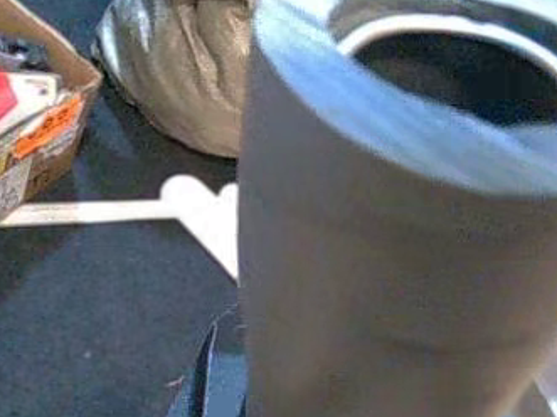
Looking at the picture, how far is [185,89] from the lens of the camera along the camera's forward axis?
1.10 meters

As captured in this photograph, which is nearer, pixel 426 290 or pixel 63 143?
pixel 426 290

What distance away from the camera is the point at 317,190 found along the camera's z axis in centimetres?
5.4

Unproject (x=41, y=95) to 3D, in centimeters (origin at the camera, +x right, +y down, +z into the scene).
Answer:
(-32.1, -15.3, 92.1)

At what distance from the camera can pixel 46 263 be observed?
94.6 centimetres

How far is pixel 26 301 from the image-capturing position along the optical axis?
2.947 feet

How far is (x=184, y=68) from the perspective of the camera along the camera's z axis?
42.41 inches

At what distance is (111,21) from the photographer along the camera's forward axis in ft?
3.92

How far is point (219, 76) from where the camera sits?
1065mm

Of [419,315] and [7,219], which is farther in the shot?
[7,219]

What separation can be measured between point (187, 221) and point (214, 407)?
104.9 cm

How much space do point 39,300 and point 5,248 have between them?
91 millimetres

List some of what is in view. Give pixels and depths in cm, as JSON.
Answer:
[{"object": "thick grey handle", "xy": [431, 253], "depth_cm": 5.3}]

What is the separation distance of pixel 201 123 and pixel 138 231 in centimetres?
21.1

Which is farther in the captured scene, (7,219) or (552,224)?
(7,219)

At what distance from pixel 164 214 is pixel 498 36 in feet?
3.48

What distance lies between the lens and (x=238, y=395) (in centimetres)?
7.2

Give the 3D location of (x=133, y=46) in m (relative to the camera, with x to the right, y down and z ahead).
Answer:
(-0.238, -0.265, 1.126)
